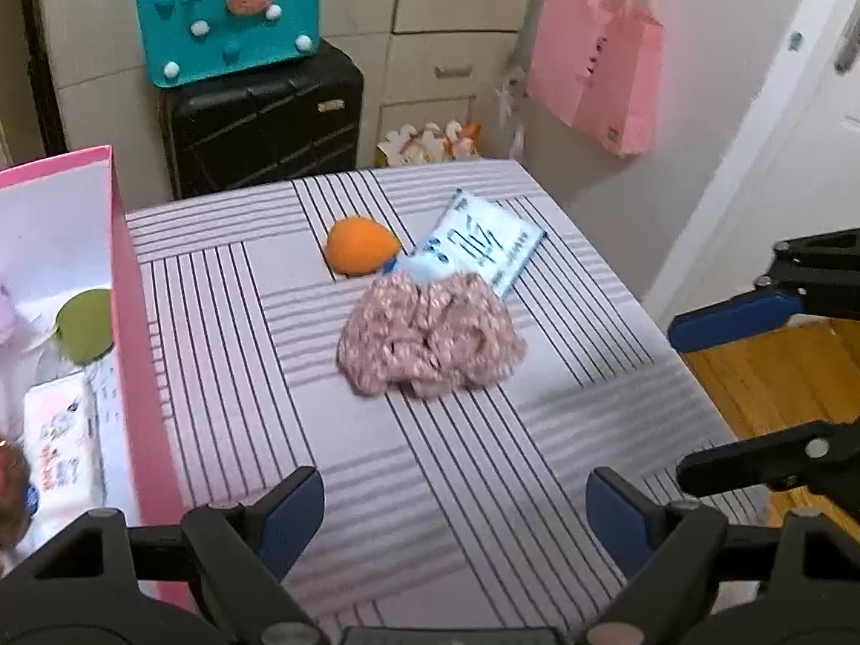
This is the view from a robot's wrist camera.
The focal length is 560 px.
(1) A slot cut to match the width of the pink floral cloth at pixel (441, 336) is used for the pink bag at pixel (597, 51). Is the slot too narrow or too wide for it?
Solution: too narrow
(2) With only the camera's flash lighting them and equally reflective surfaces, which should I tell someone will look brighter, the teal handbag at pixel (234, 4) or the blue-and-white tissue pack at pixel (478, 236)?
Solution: the blue-and-white tissue pack
